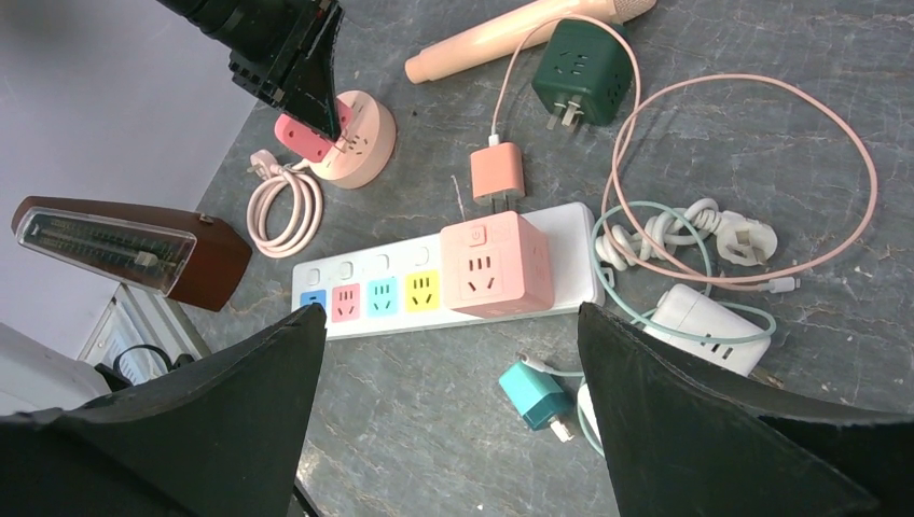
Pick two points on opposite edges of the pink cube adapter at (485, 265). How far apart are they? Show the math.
Physical size ≈ 7.7 cm
Endpoints: (442, 271), (549, 258)
Size in the image = √((549 - 442)² + (271 - 258)²) = 108 px
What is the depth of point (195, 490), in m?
0.076
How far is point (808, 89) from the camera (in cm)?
31.5
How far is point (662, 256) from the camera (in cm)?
33.0
